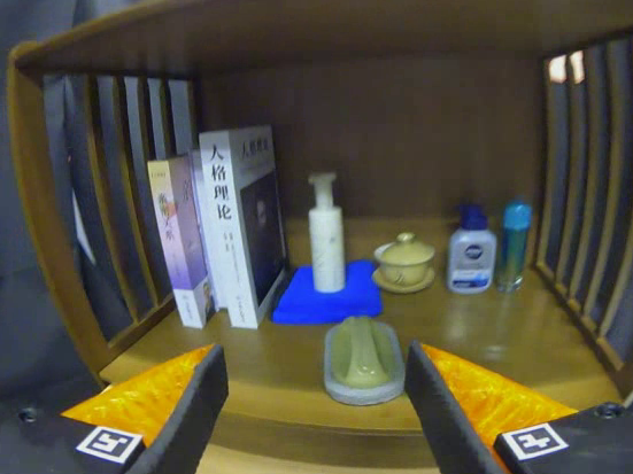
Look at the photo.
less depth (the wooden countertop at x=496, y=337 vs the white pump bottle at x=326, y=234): the wooden countertop
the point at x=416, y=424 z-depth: 274 millimetres
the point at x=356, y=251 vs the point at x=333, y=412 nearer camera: the point at x=333, y=412
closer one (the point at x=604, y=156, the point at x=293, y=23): the point at x=293, y=23
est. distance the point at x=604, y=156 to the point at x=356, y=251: 397 millimetres
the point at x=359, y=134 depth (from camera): 529 millimetres
